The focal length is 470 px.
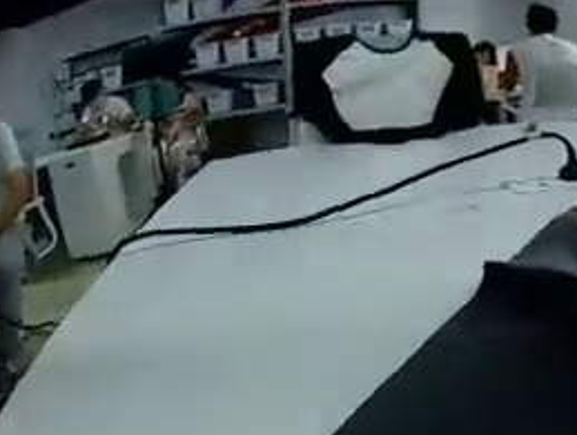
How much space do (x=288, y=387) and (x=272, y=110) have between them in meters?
4.99

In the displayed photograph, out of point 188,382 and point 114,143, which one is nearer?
point 188,382

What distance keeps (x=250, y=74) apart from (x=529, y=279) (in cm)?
510.6

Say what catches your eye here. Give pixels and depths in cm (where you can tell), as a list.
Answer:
- black cable (335, 204)
- white table (248, 335): 28.0 cm

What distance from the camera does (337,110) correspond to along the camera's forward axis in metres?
1.09

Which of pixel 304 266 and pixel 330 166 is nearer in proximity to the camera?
pixel 304 266

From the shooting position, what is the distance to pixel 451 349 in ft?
0.71

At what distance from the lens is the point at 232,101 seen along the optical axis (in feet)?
16.81

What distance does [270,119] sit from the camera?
5.07m

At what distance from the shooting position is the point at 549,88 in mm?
2301

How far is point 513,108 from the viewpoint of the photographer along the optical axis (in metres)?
2.59

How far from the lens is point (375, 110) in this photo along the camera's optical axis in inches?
42.86

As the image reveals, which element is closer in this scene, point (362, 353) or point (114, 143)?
point (362, 353)

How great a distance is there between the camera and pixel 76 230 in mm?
3251

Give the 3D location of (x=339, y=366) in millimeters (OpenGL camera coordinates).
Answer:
(24, -75, -228)

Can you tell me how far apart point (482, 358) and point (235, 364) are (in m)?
0.13

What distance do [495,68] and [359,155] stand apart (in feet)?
8.62

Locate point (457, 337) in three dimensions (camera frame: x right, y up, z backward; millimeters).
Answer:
(86, -63, -224)
